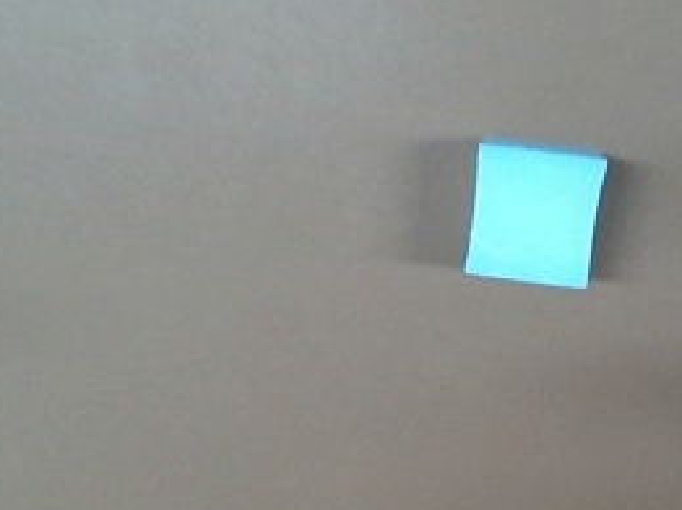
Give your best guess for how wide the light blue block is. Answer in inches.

2.2 inches wide.

